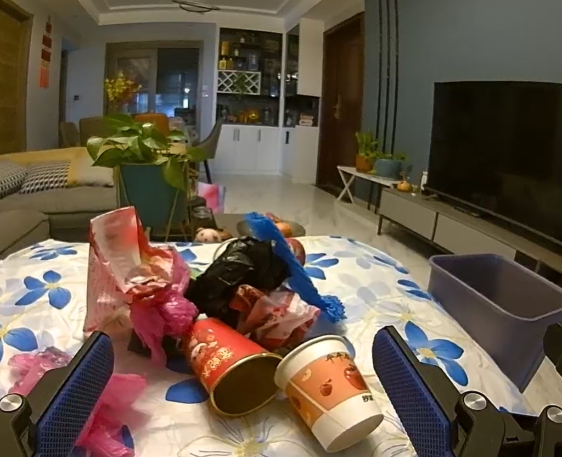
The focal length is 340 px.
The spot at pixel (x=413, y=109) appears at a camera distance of 2.70 m.
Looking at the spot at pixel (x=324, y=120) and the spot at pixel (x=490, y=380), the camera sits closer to the spot at pixel (x=490, y=380).
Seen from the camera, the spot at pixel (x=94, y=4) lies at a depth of 3.26 m.
